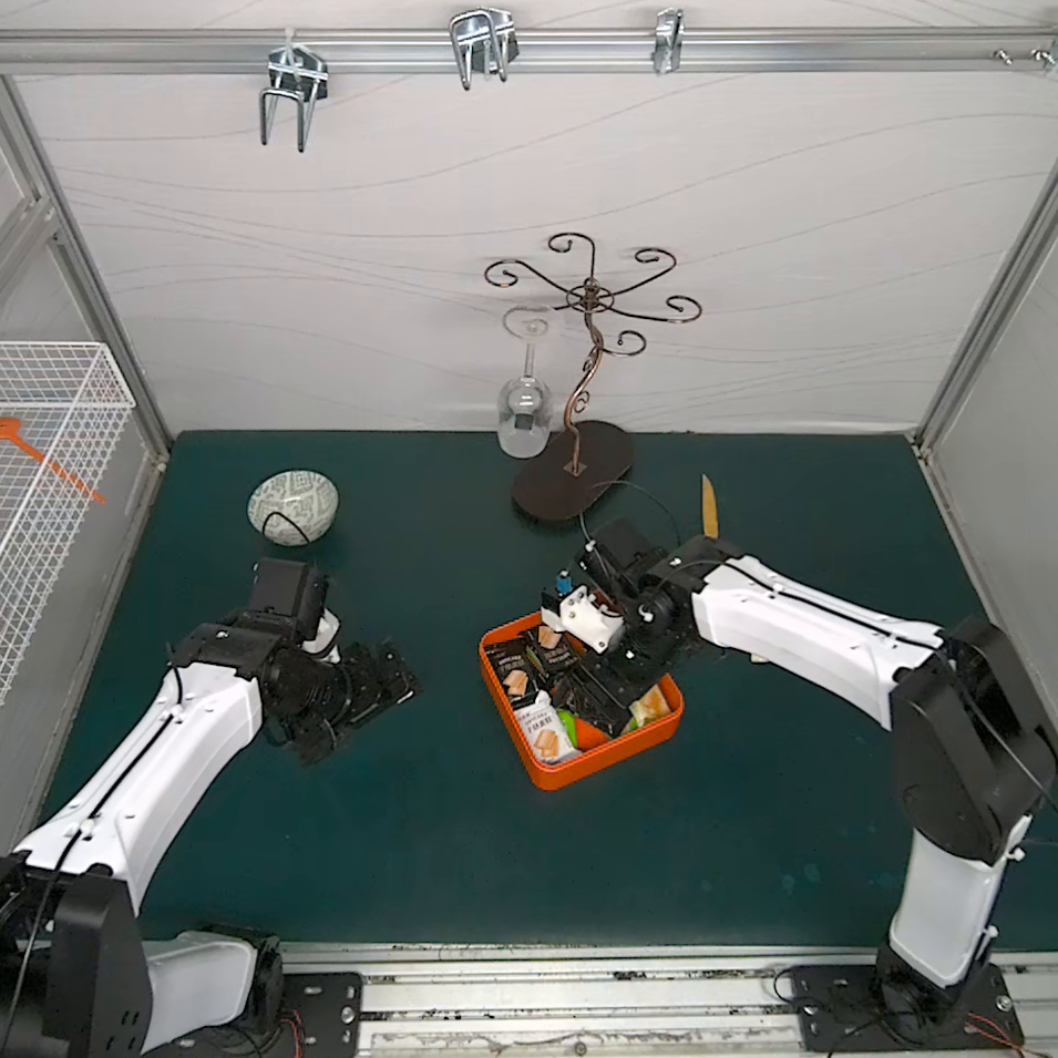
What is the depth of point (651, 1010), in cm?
76.4
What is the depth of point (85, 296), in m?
1.034
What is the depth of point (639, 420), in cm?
124.8
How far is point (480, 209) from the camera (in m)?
0.967
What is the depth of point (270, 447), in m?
1.252
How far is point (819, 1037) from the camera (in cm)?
73.4
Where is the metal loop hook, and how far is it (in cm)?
(486, 36), 78.6 cm
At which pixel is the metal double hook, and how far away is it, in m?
(296, 70), 0.799 m
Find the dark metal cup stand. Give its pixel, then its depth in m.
(582, 460), 1.166 m
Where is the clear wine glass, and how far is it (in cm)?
(523, 412), 97.3 cm
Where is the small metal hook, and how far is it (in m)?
(666, 53), 0.793 m
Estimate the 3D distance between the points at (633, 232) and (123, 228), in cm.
62.7
